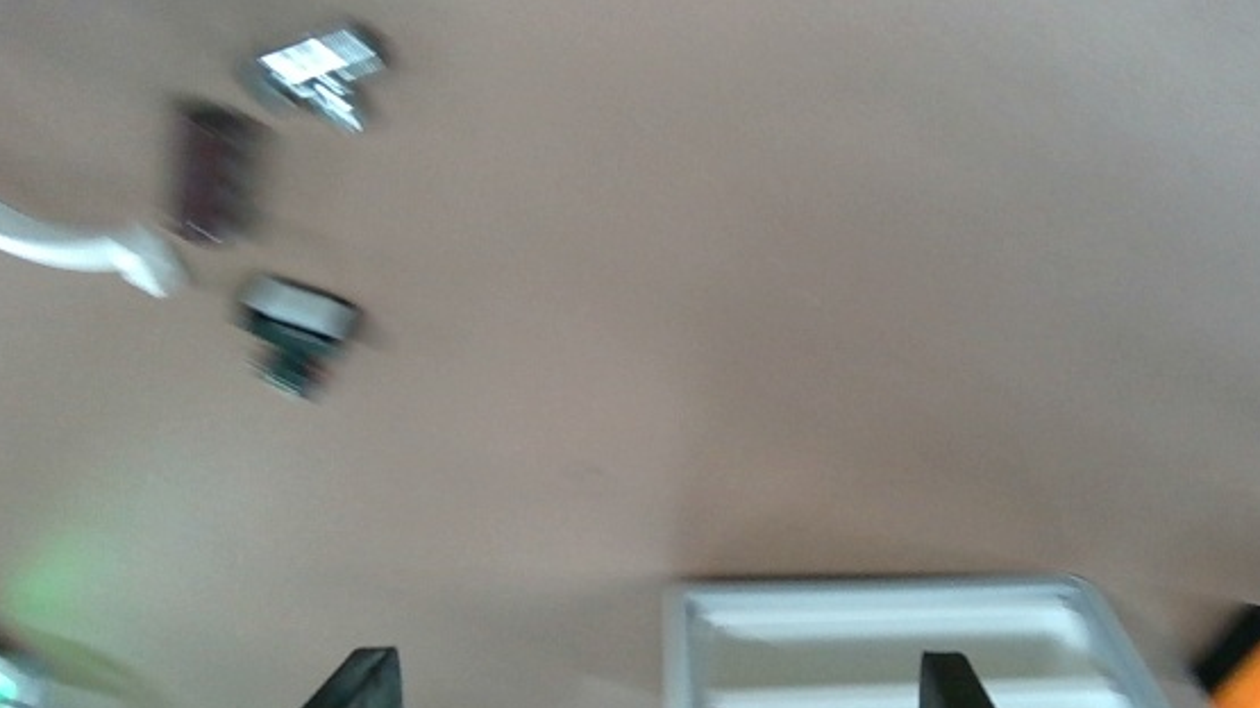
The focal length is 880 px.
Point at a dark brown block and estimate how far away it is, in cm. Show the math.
Pixel: (212, 164)
Edges: (214, 246), (222, 106)
Size in the image = √((222 - 214)² + (246 - 106)²) = 140 px
Real size ≈ 6.7 cm
Depth = focal length · real size / size in the image = 880 · 6.7 / 140 = 42.1 cm
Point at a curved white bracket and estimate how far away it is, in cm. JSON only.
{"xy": [62, 243], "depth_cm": 43.2}
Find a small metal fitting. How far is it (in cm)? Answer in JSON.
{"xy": [318, 66], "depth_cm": 39.2}
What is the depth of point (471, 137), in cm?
42.6
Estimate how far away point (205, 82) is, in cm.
40.6
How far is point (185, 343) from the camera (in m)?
0.477
